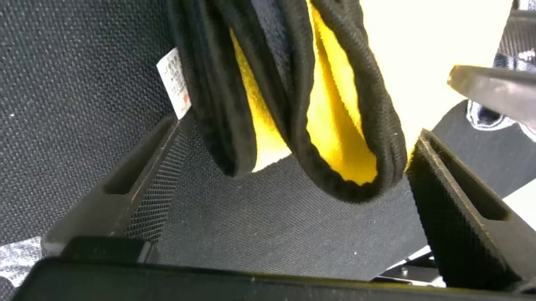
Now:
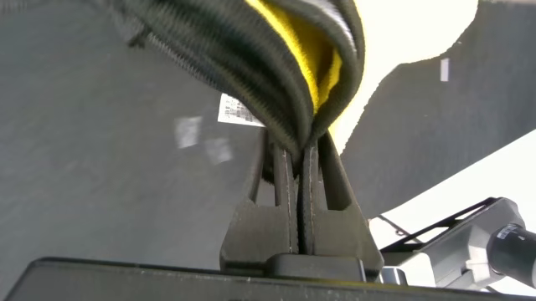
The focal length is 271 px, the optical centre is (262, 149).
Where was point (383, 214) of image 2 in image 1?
hidden
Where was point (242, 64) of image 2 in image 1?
moved
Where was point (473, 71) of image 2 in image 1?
out of view
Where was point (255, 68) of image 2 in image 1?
moved
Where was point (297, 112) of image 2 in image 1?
moved
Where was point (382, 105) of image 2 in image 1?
[491, 139]
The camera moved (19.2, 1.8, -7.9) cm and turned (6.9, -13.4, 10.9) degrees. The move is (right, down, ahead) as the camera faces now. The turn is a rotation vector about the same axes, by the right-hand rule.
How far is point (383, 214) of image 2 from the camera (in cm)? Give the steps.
Match in image 1: hidden, so can't triangulate
Depth by eye: about 38.2 cm
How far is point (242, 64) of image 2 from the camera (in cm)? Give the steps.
Match in image 1: it moved, so can't triangulate
Depth by eye: about 9.1 cm
